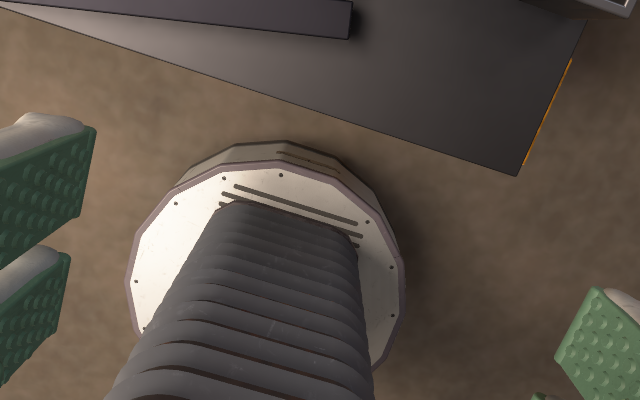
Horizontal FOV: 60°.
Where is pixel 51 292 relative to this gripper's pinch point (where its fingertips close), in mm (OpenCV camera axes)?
(-57, -5, -8)

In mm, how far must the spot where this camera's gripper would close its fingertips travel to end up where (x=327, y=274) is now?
765

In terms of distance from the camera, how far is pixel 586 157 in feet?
4.318

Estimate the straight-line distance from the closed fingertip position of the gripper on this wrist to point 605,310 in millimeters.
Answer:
62

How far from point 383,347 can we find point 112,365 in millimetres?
788

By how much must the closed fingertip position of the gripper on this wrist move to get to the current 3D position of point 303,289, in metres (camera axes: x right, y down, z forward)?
(-0.024, 0.110, 0.699)

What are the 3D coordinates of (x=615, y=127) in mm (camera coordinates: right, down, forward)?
(693, -170, 1293)

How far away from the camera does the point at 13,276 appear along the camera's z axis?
10.8 cm

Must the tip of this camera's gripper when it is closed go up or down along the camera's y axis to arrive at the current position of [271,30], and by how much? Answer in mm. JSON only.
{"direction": "up", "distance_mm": 160}

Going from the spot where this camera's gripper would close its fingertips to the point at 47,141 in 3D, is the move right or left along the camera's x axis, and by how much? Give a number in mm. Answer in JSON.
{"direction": "left", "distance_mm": 48}

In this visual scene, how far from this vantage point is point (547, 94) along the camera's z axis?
0.482 m

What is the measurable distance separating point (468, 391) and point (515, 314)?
26.2 cm

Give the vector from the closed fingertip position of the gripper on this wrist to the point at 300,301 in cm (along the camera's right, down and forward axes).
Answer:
(-2.7, 12.0, 65.7)

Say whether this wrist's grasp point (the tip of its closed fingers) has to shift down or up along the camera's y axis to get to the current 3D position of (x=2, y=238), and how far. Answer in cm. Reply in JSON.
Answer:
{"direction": "up", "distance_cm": 1.8}

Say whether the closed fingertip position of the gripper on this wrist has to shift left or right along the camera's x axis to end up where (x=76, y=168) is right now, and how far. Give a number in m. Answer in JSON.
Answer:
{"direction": "left", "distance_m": 0.048}

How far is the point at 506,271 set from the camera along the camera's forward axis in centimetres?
141.1

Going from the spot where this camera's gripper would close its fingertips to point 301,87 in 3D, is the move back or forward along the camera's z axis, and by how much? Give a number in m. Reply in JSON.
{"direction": "forward", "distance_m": 0.355}

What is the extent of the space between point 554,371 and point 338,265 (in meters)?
0.904

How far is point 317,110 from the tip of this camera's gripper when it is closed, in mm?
376

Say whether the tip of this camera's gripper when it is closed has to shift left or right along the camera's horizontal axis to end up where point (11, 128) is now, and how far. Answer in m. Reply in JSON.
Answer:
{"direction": "left", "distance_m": 0.055}
